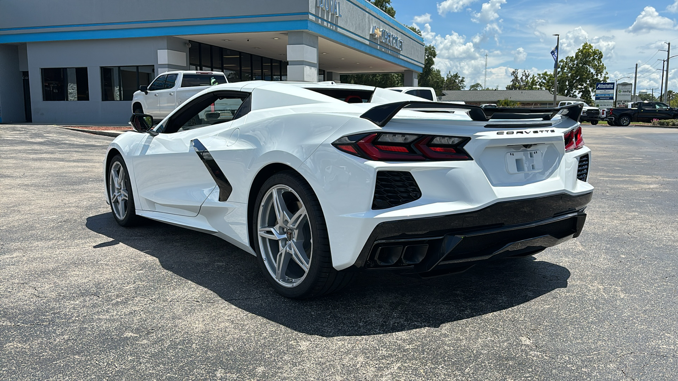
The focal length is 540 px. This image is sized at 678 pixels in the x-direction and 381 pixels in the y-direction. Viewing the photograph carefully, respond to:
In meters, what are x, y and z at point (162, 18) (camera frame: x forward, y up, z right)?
(23.72, 7.57, -7.74)

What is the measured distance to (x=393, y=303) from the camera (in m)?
3.46

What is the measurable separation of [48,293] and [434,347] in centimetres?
257

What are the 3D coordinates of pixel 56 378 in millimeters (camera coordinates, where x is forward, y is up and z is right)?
(2490, -869, -1301)

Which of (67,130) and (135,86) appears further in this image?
(135,86)

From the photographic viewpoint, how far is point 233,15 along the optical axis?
905 inches

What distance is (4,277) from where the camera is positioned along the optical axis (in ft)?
12.9

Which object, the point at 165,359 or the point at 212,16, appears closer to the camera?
the point at 165,359

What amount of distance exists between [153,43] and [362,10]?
36.0 feet

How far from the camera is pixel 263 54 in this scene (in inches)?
1270

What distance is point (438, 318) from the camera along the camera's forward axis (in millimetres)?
3211

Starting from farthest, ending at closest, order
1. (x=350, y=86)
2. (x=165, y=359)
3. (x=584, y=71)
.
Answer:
1. (x=584, y=71)
2. (x=350, y=86)
3. (x=165, y=359)

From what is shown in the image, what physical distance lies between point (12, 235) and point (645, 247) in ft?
19.3

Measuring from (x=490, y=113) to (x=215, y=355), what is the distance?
7.01 feet

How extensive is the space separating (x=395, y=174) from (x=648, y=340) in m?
1.62

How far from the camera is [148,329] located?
10.00ft

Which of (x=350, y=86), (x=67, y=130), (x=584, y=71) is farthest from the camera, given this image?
(x=584, y=71)

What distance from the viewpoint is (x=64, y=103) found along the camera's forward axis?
2681cm

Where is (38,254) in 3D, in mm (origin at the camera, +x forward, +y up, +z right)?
(4523, -535, -2520)

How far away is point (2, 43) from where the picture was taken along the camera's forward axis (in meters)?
27.4

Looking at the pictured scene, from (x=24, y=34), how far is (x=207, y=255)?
89.4 ft

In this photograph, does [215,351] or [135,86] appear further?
[135,86]

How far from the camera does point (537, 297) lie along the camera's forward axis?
3.56 meters
